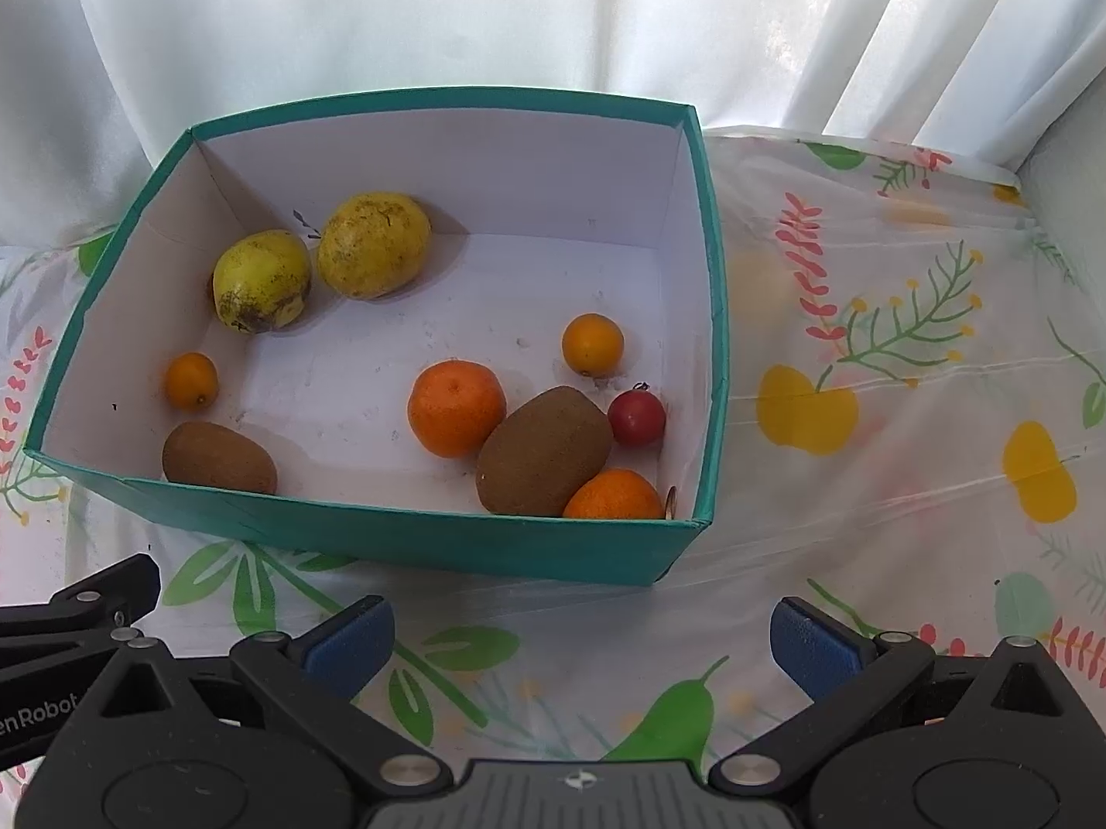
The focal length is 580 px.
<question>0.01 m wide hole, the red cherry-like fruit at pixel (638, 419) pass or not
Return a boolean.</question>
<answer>False</answer>
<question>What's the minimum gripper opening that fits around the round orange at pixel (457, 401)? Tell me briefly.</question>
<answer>About 0.046 m, judging by the image.</answer>
